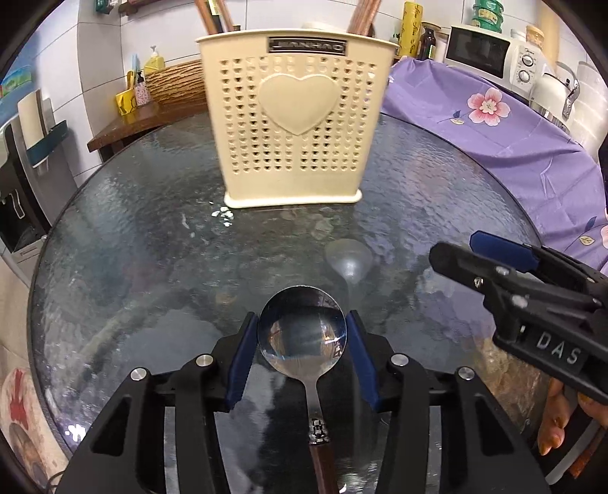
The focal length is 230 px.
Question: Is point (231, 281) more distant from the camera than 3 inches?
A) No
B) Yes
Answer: B) Yes

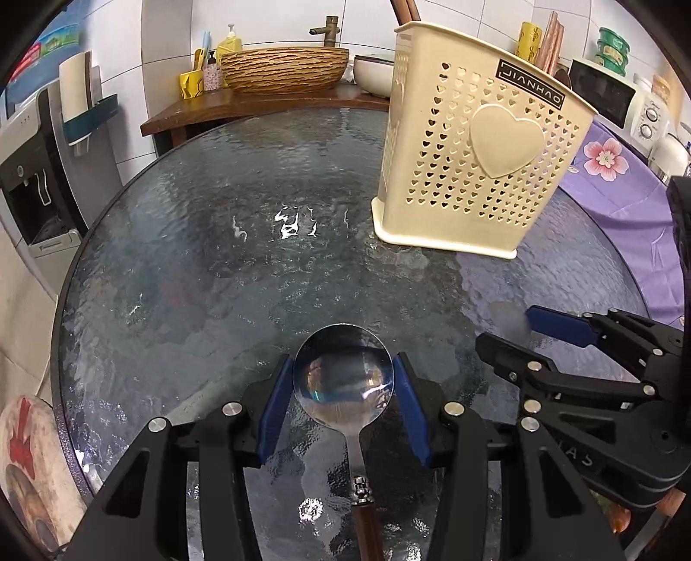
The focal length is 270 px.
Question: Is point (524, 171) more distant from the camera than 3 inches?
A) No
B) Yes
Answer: B) Yes

